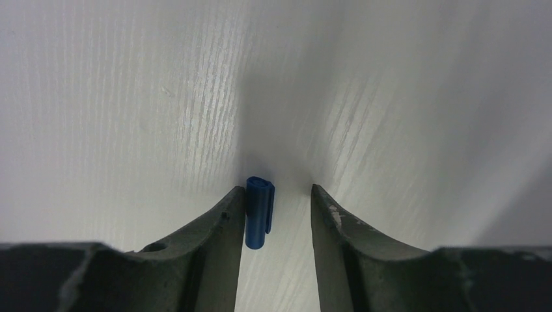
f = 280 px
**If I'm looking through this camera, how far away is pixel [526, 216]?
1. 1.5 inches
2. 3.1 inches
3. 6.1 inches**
3

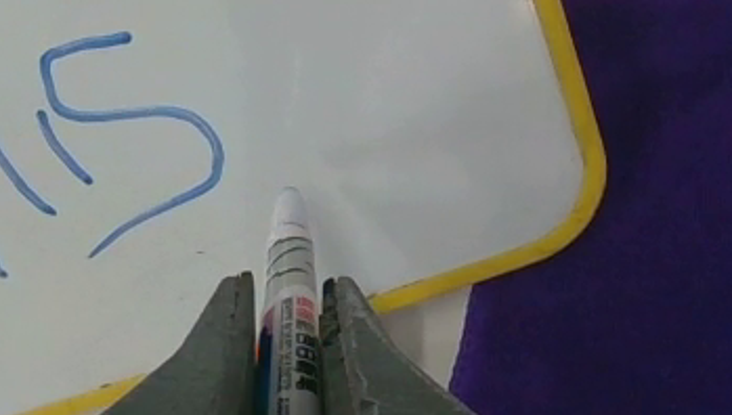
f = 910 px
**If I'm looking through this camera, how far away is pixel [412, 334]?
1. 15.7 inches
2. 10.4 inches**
2

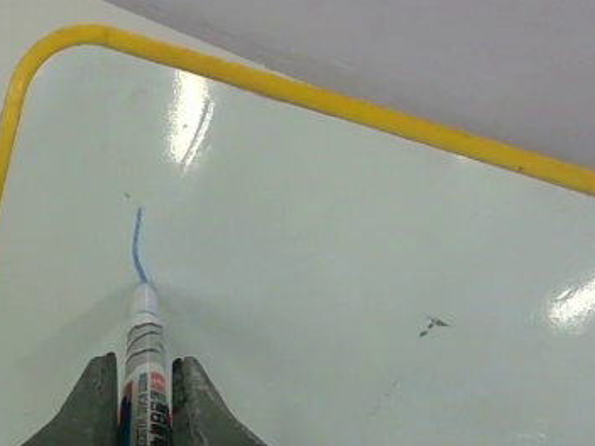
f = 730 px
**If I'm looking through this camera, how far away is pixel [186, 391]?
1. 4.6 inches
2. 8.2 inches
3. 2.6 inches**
1

